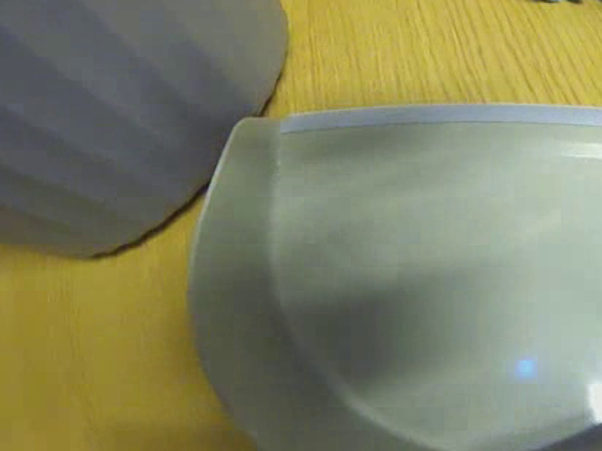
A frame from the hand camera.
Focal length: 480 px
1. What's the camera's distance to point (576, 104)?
Somewhere near 17.5 centimeters.
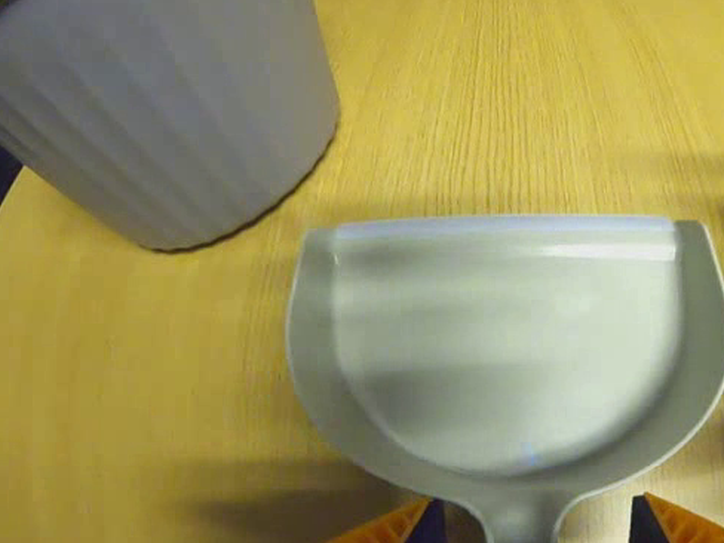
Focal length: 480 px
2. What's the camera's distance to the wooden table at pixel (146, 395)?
Somewhere near 22.1 centimeters.
